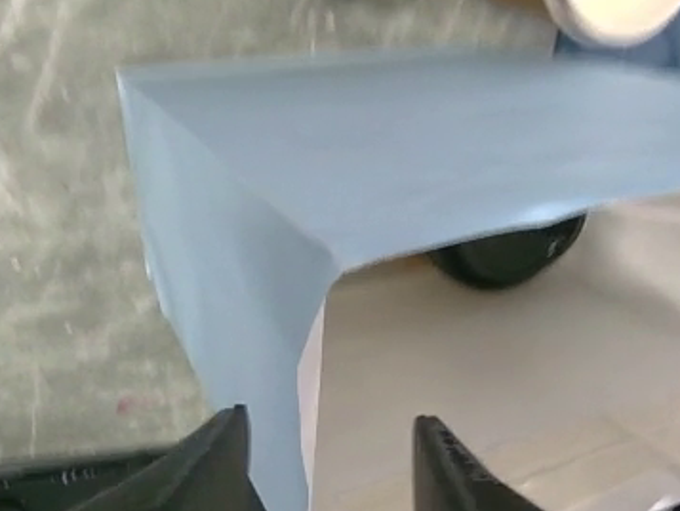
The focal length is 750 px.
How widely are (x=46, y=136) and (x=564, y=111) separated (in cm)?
24.9

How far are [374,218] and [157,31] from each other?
10.18 inches

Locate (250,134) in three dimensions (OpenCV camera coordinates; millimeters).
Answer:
(-29, -39, 250)

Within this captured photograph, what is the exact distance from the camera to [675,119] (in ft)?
0.835

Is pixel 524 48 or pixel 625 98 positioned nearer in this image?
pixel 625 98

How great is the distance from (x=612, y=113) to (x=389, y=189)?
0.125 m

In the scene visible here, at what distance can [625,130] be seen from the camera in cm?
24.3

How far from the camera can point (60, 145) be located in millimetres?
382

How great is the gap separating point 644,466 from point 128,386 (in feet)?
0.970

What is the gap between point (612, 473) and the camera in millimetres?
248

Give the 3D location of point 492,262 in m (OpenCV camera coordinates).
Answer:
(0.073, 0.004, 0.355)

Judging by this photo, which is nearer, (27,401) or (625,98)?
(625,98)

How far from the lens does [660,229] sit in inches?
13.13

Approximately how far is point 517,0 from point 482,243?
142 millimetres

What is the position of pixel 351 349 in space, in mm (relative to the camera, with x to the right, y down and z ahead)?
(5, 43, 338)

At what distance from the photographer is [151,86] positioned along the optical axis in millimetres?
356

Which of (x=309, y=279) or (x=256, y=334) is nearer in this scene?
(x=309, y=279)

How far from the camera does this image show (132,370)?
43.4 cm

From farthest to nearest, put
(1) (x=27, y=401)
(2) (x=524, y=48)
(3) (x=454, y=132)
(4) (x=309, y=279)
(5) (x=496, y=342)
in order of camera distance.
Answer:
(2) (x=524, y=48) → (1) (x=27, y=401) → (5) (x=496, y=342) → (3) (x=454, y=132) → (4) (x=309, y=279)

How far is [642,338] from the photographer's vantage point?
328 mm

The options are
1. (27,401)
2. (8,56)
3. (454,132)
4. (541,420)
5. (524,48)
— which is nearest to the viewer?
(454,132)

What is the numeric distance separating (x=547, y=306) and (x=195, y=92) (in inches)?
7.53

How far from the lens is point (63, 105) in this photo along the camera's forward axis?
14.87 inches
